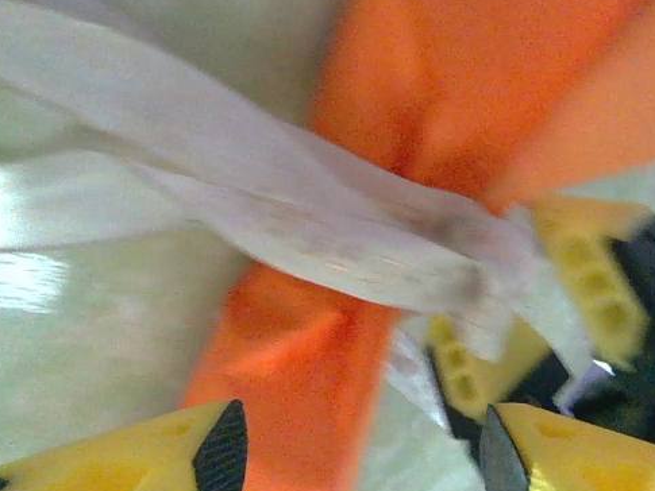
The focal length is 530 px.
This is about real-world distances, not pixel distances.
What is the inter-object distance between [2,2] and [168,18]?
3.4 cm

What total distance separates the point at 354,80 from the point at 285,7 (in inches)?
1.15

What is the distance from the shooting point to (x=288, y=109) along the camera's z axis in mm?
164

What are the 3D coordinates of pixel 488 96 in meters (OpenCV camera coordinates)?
(0.042, -0.039, 0.134)

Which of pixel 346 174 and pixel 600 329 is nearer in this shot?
pixel 346 174

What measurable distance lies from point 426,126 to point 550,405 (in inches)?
5.44

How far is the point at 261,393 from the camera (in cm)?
15.8

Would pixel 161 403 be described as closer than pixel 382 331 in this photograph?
No

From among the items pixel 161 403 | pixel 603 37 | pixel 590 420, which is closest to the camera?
pixel 603 37

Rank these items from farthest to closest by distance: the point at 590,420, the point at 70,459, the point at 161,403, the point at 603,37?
the point at 161,403, the point at 590,420, the point at 603,37, the point at 70,459

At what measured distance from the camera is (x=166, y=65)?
130 millimetres

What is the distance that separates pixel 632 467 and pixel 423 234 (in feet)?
0.277

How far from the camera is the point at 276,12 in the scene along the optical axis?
0.475 feet

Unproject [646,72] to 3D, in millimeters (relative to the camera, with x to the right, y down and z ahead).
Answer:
(85, -47, 135)

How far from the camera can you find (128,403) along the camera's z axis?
19.5 centimetres

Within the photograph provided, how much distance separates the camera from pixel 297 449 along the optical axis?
15.4cm

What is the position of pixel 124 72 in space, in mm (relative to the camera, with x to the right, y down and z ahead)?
(-48, -41, 127)

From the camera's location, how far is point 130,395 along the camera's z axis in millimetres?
193

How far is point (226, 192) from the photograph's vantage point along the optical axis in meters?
0.134

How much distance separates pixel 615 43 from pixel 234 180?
10.6 cm

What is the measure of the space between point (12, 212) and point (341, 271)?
83 millimetres

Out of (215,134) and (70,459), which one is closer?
(70,459)

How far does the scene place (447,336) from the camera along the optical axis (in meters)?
0.216
